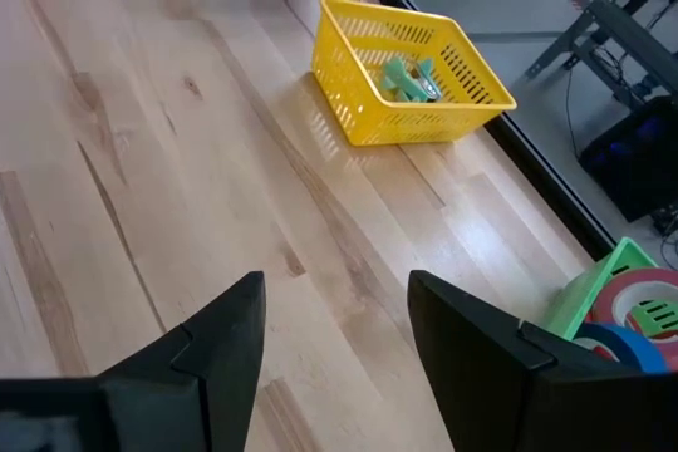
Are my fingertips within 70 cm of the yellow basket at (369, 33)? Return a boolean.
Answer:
True
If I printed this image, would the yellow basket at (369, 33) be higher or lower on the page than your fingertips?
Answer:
Higher
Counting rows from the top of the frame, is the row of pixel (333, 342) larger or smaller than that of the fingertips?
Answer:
Larger
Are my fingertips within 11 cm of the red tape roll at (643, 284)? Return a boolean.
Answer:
False
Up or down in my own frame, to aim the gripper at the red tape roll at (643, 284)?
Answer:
Down
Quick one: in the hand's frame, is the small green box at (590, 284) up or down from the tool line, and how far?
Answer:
Down 7.5 cm
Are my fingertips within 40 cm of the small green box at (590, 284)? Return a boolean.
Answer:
True
